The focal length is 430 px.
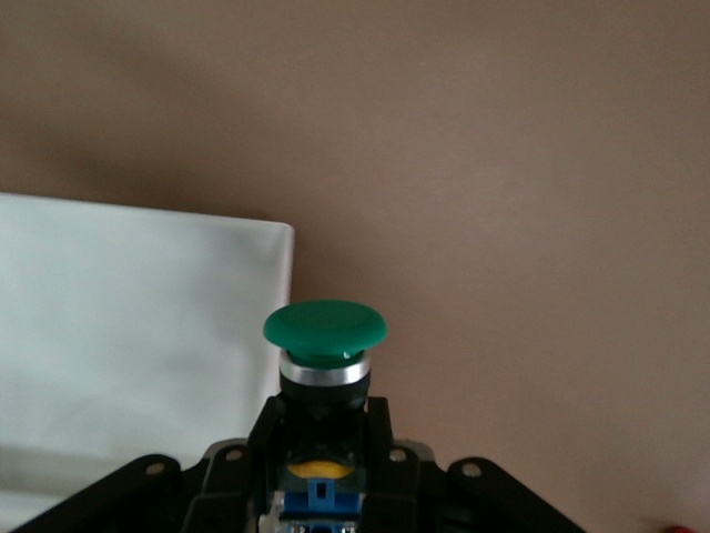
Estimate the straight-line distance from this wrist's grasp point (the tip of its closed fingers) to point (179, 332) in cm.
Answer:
20.8

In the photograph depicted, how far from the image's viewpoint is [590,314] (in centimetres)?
39.1

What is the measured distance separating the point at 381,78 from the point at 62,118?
0.283 m

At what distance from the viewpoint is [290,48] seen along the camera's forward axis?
359 mm

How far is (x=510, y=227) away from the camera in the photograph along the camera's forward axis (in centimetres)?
37.9

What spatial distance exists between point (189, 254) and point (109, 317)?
0.082 meters

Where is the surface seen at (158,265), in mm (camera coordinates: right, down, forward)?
(-149, -2, 319)

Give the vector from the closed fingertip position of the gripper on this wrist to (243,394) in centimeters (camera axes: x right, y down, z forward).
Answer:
(-7.9, 3.9, 17.1)

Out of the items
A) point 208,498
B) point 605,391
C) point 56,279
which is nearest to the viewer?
point 208,498

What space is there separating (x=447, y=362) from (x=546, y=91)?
0.828ft

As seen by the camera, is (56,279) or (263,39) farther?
(263,39)

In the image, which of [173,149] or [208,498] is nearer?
[208,498]

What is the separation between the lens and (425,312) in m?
0.396

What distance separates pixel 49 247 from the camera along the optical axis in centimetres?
31.8

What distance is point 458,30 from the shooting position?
13.85 inches

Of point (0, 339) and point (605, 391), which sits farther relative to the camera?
point (605, 391)

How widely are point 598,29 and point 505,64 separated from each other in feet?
0.258

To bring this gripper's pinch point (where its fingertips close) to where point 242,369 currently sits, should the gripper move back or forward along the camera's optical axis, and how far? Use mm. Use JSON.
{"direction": "forward", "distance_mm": 168}

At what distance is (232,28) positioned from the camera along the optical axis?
35.8 cm

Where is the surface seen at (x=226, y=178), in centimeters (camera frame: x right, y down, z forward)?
(-11.6, -8.0, 38.1)

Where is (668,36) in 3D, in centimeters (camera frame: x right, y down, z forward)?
(25.3, -18.9, 34.7)

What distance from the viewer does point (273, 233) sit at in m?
0.311

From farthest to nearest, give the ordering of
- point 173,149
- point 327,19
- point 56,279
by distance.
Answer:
point 173,149, point 327,19, point 56,279

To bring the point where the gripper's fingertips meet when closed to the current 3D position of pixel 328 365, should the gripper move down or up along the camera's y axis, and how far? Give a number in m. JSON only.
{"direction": "up", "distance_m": 0.030}

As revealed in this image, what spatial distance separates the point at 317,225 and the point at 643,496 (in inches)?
16.40

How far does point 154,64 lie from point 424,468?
0.389 m

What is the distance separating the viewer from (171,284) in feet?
1.055
